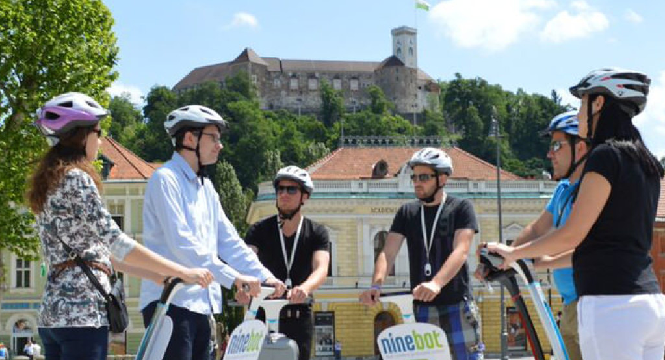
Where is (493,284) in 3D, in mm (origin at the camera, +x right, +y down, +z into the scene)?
(684, 442, 4180)

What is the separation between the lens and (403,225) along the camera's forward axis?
619 cm

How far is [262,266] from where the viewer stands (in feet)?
17.7

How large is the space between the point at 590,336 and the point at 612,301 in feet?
0.49

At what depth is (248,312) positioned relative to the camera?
518 cm

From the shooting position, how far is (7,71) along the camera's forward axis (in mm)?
26187

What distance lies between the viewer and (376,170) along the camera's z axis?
184 feet

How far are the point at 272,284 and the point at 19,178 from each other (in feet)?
74.1

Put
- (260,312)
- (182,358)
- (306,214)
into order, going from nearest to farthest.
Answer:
(182,358), (260,312), (306,214)

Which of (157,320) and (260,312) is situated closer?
(157,320)

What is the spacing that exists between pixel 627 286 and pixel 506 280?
61 centimetres

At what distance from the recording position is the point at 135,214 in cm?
5533

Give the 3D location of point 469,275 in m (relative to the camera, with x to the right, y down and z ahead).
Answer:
(0.80, 0.56, 5.76)

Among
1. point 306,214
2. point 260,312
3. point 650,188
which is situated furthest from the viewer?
point 306,214

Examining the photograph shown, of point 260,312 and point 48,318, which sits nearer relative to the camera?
point 48,318

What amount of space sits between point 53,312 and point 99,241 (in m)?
0.35

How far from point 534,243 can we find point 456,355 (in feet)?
6.87

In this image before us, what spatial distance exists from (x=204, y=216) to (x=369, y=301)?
1.10m

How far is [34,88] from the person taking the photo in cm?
2626

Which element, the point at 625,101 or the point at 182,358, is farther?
the point at 182,358

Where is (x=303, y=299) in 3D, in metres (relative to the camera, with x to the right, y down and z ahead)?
(-0.16, 0.65, 5.36)

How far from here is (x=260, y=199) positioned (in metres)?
55.2

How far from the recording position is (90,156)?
4.27 m
